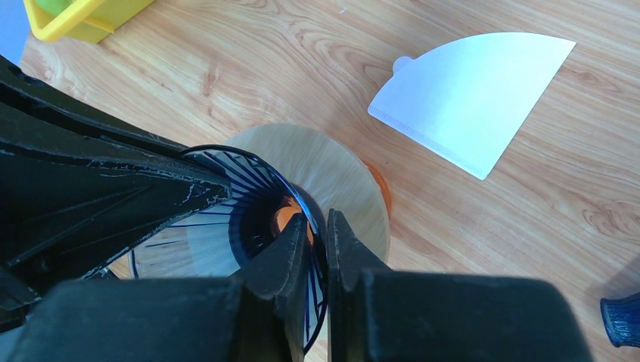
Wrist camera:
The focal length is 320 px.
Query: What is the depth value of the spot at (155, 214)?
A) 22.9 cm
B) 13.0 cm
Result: B
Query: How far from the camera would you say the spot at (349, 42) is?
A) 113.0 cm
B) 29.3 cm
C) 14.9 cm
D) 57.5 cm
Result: B
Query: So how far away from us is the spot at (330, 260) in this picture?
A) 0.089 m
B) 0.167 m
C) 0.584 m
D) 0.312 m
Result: A
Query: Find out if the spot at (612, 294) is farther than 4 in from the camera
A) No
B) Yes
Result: B
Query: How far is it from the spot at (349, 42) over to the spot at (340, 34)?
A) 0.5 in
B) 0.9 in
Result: A
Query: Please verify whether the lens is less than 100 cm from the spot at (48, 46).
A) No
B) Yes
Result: B
